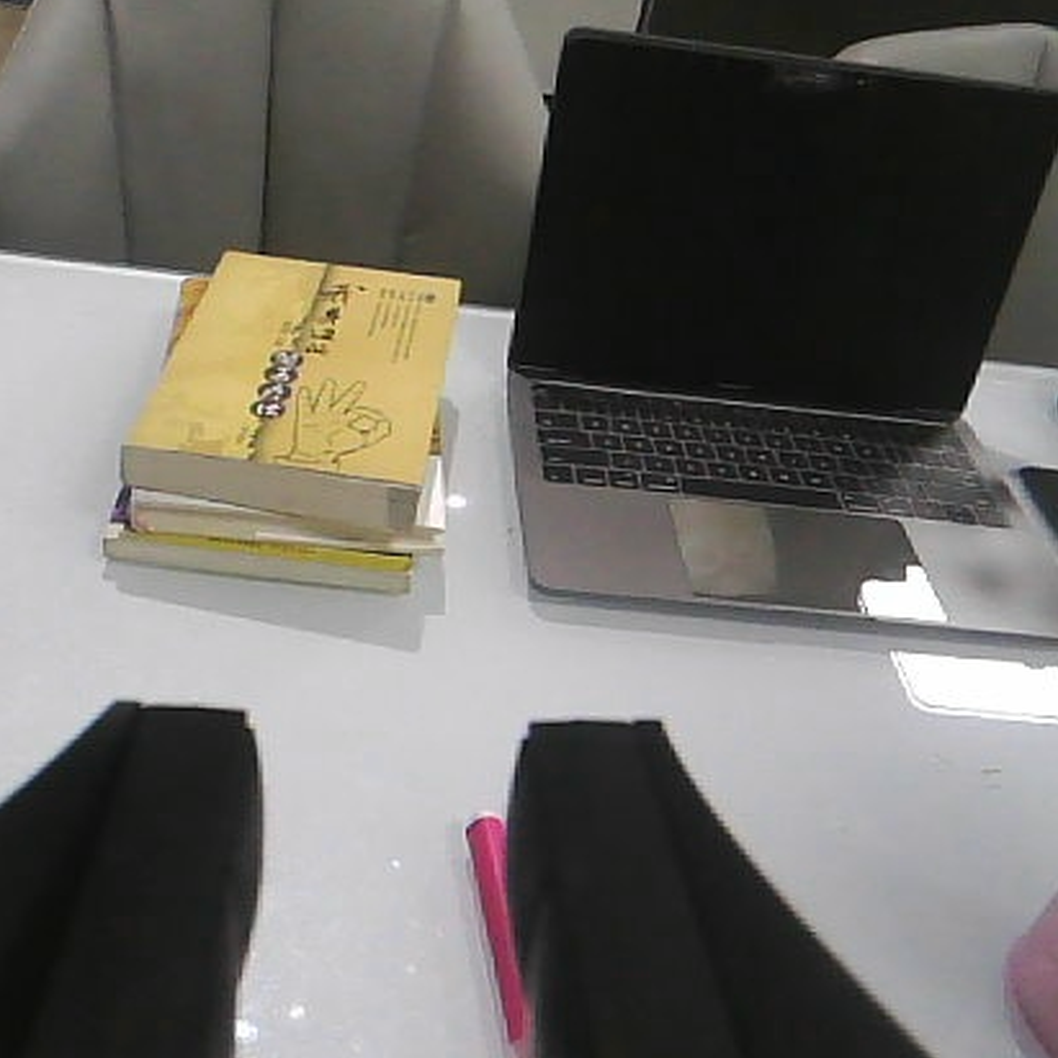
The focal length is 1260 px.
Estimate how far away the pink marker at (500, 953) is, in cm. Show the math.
True size ≈ 8.8 cm
Edges: (483, 814), (511, 1042)
Size in pixels = √((511 - 483)² + (1042 - 814)²) = 230 px
Distance from the camera = focal length · true size / size in pixels = 1260 · 8.8 / 230 = 48.2 cm
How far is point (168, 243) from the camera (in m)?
1.097
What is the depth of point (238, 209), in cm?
110.6
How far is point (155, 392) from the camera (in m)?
0.635
